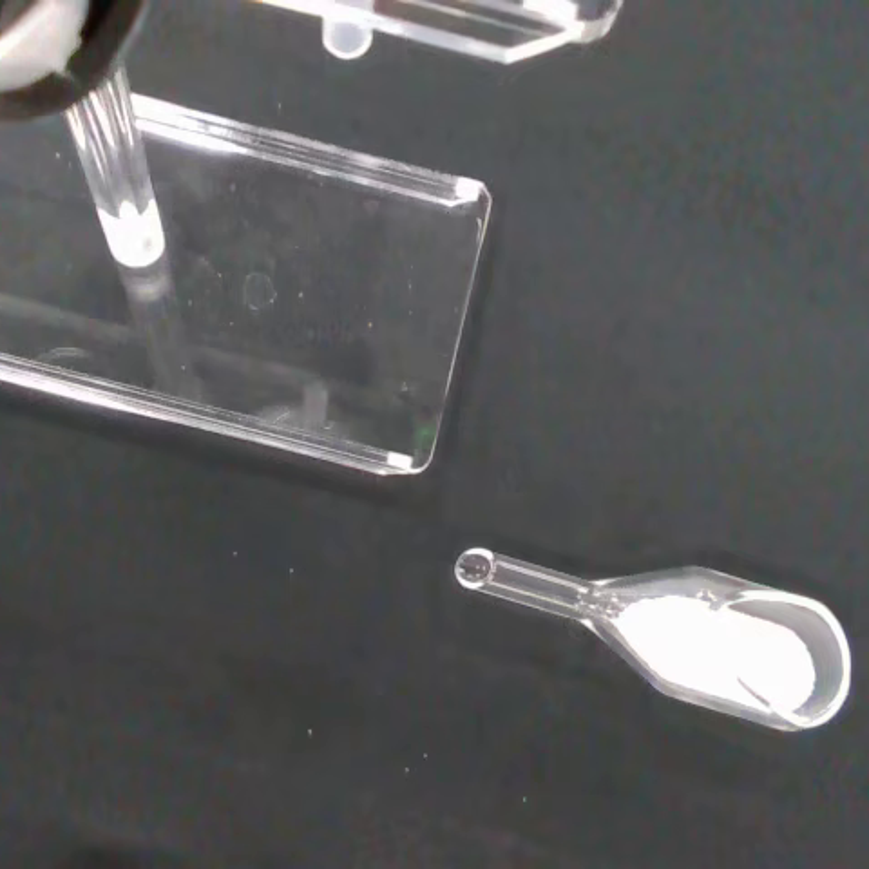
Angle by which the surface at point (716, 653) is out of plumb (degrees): 75°
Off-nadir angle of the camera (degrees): 19°
